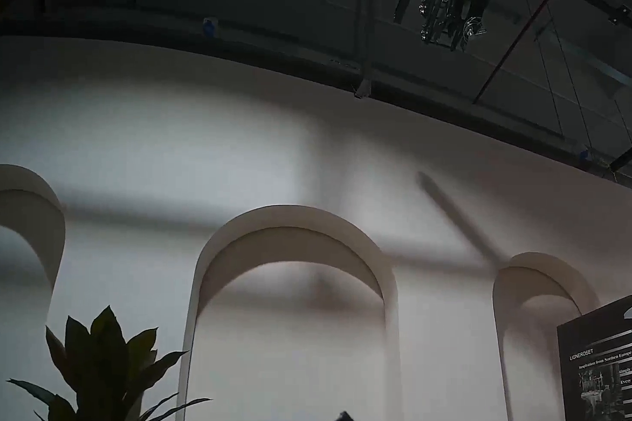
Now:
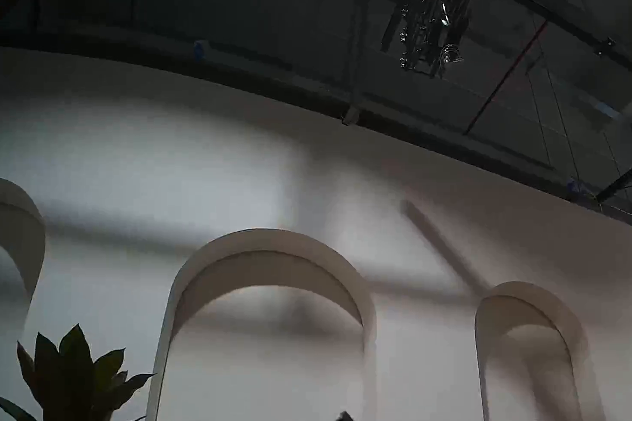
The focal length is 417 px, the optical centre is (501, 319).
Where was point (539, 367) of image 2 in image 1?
[556, 336]
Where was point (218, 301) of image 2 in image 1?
[241, 279]
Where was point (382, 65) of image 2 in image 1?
[389, 35]
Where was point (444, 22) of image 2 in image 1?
out of view
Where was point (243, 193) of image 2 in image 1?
[261, 170]
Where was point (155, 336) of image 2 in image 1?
[182, 315]
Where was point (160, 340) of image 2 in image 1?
[187, 319]
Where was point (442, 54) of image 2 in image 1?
[465, 27]
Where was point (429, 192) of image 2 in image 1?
[443, 164]
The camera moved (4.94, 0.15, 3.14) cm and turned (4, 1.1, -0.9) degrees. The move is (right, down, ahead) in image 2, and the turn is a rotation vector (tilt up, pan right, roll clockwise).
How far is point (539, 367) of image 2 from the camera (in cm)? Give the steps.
In image 1: (556, 336)
Lens distortion: small
Without the rotation = (556, 336) rotated by (-4, -1.1, 0.9) degrees = (548, 366)
Shift in x = 548 − 539 = 9 px, too small to triangulate
Estimated depth ≈ 246.3 cm
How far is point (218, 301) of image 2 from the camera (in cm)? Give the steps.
In image 1: (241, 279)
Lens distortion: too large to triangulate
Estimated depth ≈ 164.8 cm
